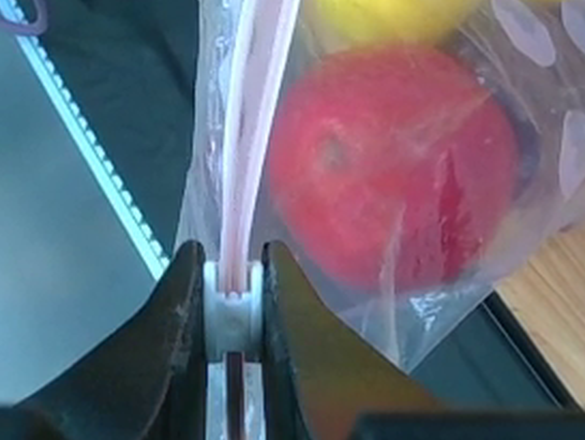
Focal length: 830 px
the spot at pixel [125, 301] camera distance: 446 mm
the spot at pixel [260, 265] observed depth: 131 mm
d_depth(the spot at pixel [1, 338], the spot at pixel [532, 303]): 95 mm
sensor-to-spot at pixel [142, 18] distance: 458 mm
more distant: the spot at pixel [123, 346] or the spot at pixel [260, 50]: The spot at pixel [260, 50]
Distance (the spot at pixel [142, 18], the spot at pixel [260, 265]): 357 mm
distance the spot at pixel [125, 301] to the spot at pixel [123, 346]: 358 mm
